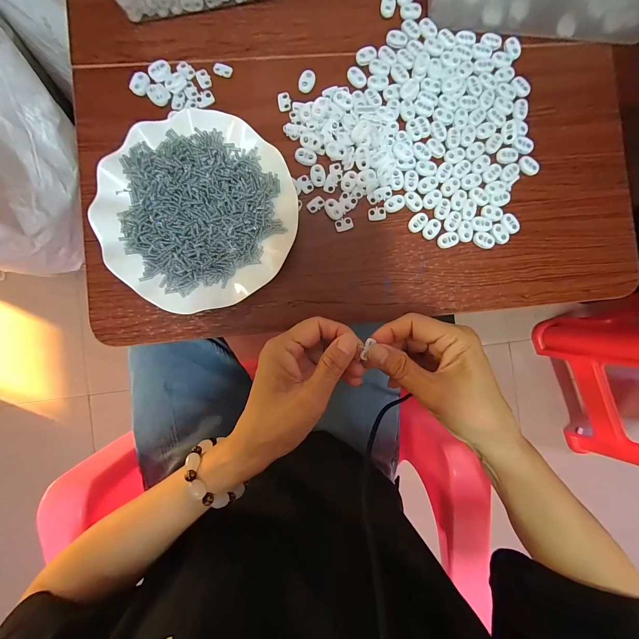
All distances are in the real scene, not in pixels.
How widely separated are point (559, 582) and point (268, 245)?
1.283 ft

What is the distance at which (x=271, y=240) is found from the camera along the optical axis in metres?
0.28

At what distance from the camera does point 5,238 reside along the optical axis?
48.3 centimetres

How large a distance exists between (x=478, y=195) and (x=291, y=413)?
293mm

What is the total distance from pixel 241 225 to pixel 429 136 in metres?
0.22

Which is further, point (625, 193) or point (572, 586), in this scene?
point (625, 193)

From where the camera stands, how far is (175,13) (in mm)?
301

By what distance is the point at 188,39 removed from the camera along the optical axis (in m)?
0.31

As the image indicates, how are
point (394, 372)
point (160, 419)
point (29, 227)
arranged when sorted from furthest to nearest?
1. point (29, 227)
2. point (160, 419)
3. point (394, 372)

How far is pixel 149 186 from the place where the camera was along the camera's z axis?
275 millimetres

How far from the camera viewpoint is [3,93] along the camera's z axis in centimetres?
47.6

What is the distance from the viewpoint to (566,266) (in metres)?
0.31

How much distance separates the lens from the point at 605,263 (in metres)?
0.32

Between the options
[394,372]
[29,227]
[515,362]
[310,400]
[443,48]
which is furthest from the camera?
[515,362]

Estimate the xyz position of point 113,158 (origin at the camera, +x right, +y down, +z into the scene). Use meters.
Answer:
(-0.192, -0.150, 0.271)

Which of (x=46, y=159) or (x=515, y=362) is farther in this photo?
(x=515, y=362)

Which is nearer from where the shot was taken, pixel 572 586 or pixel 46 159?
pixel 572 586

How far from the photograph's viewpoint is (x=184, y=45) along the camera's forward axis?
30.6 cm

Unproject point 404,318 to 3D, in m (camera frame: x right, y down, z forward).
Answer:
(0.071, -0.001, 0.240)

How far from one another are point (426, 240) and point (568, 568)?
1.046ft

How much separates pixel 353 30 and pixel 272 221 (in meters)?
0.24

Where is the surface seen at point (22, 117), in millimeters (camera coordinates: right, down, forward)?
(-511, -348, 498)

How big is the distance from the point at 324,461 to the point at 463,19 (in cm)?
50.9
